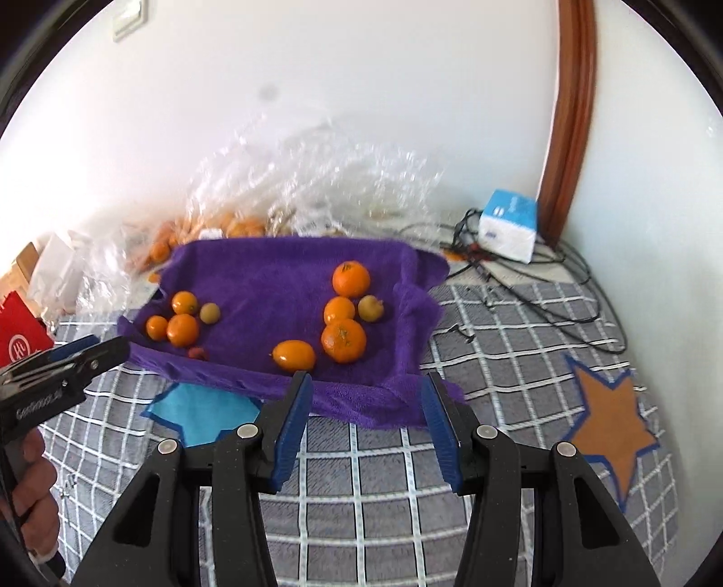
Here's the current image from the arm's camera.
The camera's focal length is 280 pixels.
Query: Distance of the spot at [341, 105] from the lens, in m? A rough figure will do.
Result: 0.36 metres
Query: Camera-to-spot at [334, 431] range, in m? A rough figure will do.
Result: 0.22 metres
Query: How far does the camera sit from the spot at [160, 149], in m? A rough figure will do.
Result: 0.35 metres
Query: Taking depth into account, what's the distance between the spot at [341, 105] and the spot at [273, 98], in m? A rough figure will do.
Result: 0.11 metres
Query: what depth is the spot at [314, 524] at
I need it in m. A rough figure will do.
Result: 0.16 metres
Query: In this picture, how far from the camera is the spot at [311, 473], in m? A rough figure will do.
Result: 0.19 metres
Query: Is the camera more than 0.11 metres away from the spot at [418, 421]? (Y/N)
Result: Y
